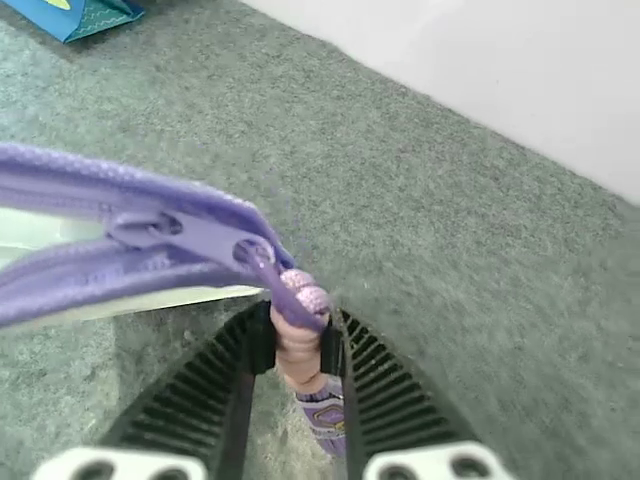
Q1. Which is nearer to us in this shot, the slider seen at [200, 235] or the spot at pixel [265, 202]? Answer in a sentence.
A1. The nearer to the camera, of the slider seen at [200, 235] and the spot at pixel [265, 202], is the slider seen at [200, 235].

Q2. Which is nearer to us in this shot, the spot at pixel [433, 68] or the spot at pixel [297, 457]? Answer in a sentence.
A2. The nearer to the camera, of the spot at pixel [433, 68] and the spot at pixel [297, 457], is the spot at pixel [297, 457].

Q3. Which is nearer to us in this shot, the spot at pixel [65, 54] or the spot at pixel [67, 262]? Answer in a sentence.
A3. The nearer to the camera, of the spot at pixel [65, 54] and the spot at pixel [67, 262], is the spot at pixel [67, 262].

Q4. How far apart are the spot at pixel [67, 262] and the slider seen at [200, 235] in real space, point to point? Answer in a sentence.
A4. The vector from the spot at pixel [67, 262] to the slider seen at [200, 235] has a length of 3.6 cm.

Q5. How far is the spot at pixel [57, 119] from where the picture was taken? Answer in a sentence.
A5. The spot at pixel [57, 119] lies at roughly 35.0 cm from the camera.

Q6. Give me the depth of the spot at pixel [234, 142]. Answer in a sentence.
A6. Looking through the camera, the spot at pixel [234, 142] is about 35.2 cm away.

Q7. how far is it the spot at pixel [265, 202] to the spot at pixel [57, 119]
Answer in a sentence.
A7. The real-world distance between the spot at pixel [265, 202] and the spot at pixel [57, 119] is approximately 17.8 cm.

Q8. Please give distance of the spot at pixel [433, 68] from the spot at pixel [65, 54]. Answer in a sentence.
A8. Between the spot at pixel [433, 68] and the spot at pixel [65, 54], the distance is 31.5 cm.

